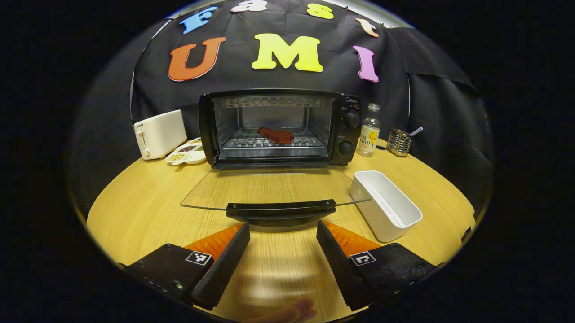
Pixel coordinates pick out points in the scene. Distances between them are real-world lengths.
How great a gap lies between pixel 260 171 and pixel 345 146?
198 mm

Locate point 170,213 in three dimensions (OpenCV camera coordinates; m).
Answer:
(-0.202, 0.099, 0.177)

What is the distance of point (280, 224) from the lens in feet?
0.52

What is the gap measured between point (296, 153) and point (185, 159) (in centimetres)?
30.5

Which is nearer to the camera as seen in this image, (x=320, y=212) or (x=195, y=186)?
(x=320, y=212)

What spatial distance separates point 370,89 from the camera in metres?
0.58

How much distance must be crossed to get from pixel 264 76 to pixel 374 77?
0.59 m

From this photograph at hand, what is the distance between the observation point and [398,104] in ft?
2.07

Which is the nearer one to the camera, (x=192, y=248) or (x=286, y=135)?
(x=192, y=248)

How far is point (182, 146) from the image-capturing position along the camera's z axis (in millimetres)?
409

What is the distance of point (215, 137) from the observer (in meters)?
0.27

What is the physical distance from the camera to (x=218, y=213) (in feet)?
0.65

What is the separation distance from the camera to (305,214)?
15.8 cm

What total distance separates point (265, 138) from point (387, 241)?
1.156 feet

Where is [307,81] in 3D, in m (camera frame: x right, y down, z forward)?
(0.098, -0.428, 0.552)

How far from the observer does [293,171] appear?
324mm

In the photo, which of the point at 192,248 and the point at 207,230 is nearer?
the point at 192,248

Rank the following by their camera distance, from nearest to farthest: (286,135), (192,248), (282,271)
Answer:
(192,248), (282,271), (286,135)

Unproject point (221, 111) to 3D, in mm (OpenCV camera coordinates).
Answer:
(-143, -134, 277)

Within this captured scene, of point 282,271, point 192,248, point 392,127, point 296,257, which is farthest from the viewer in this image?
point 392,127

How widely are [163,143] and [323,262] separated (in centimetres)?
53.6

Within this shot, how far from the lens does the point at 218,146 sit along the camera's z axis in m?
0.29

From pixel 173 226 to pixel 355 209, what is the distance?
1.000 feet
